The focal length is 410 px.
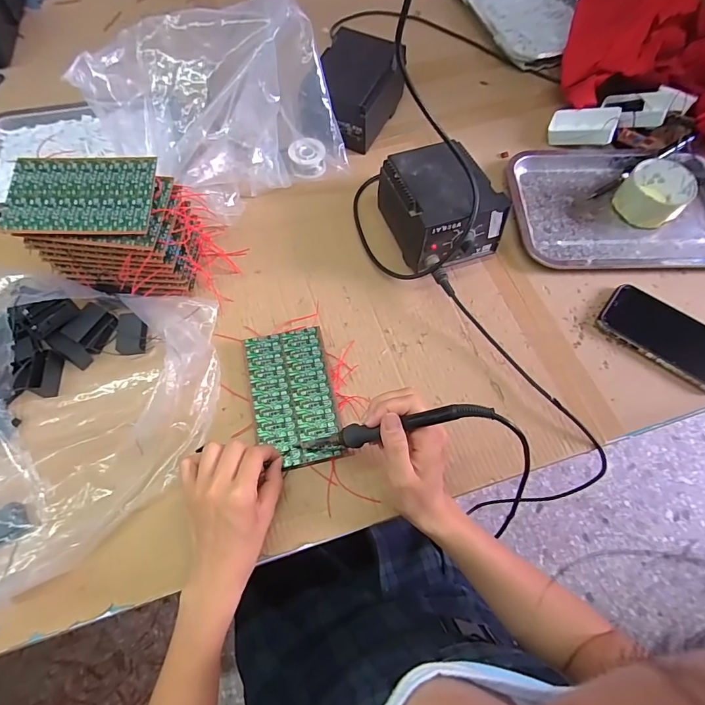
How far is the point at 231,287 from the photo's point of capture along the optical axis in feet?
1.775

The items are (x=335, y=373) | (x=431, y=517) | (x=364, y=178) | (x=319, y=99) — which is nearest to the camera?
(x=431, y=517)

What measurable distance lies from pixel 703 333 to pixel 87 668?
1.374m

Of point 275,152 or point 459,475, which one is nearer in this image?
point 459,475

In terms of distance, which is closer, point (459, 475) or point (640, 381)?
point (459, 475)

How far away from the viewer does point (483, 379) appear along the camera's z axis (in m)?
0.492

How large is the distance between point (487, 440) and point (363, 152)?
1.526 feet

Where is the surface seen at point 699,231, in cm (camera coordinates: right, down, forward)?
(48.2, -16.9, 59.3)

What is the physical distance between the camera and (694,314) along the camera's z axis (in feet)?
1.769

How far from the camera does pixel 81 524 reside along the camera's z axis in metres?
0.404

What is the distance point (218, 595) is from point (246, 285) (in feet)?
1.175

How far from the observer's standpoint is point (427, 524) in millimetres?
383

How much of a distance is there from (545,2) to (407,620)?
1.075 metres

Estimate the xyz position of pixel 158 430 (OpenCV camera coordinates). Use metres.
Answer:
(-0.209, 0.084, 0.438)

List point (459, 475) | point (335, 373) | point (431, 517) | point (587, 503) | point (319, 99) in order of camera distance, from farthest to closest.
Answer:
point (587, 503), point (319, 99), point (335, 373), point (459, 475), point (431, 517)

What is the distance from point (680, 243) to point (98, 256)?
2.424 feet

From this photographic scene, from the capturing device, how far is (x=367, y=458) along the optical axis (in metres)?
0.444

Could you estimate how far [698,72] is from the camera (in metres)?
0.645

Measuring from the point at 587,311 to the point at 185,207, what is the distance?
512 millimetres

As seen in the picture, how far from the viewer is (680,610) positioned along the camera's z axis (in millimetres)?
1044

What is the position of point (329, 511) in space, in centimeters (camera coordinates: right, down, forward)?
(-2.5, 16.5, 42.6)

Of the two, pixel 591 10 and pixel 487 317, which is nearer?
pixel 487 317

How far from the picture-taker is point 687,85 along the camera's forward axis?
0.667 meters
